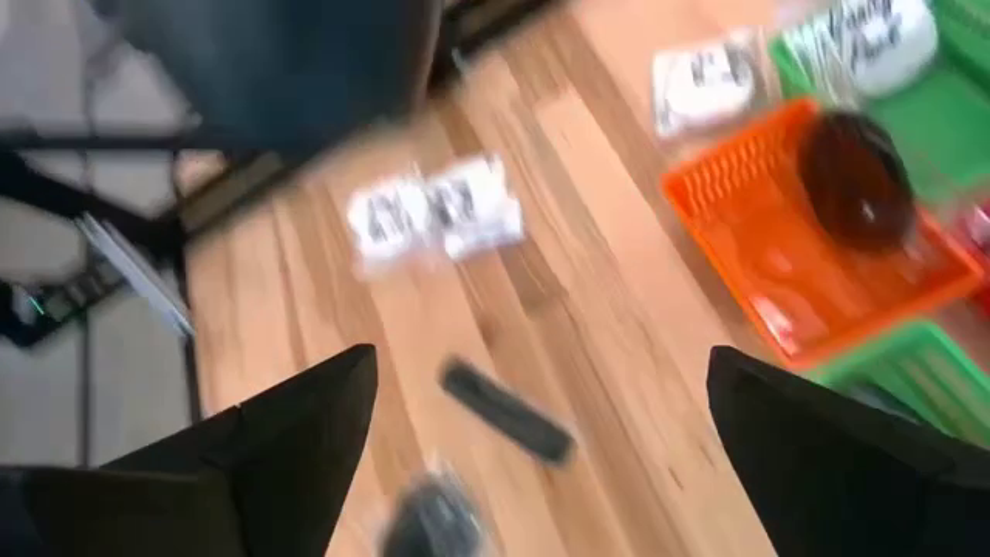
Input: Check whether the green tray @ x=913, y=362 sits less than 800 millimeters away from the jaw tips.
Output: Yep.
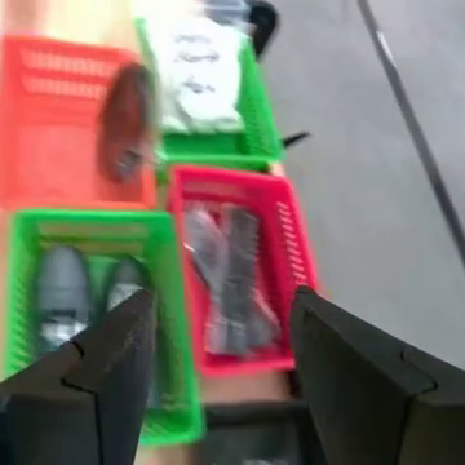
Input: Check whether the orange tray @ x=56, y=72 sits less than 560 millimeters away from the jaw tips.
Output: Yep.
